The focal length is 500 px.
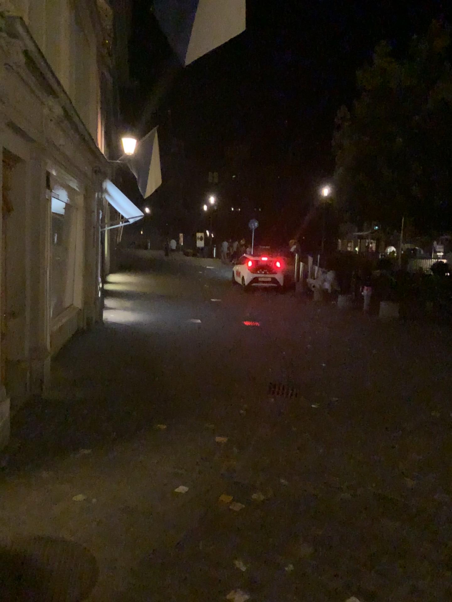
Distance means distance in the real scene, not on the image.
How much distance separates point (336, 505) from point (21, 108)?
3.91 m

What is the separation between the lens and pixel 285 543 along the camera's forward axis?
2.77 m

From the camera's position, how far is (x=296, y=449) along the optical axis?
4168mm

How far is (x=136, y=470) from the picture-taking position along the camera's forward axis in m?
3.59

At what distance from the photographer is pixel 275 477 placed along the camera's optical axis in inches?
142

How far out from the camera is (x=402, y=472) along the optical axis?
3758mm

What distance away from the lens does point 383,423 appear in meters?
4.89

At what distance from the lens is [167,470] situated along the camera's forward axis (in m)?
3.63

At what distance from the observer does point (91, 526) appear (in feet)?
9.26

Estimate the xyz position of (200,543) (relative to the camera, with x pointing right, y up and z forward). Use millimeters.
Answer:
(-136, -1355, 2732)

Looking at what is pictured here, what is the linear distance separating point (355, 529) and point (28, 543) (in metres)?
1.82

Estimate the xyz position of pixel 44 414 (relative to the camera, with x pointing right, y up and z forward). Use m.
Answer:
(-1.68, -1.12, 4.69)

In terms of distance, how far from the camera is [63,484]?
3.31m

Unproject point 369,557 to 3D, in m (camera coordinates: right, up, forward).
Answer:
(0.77, -1.40, 2.67)
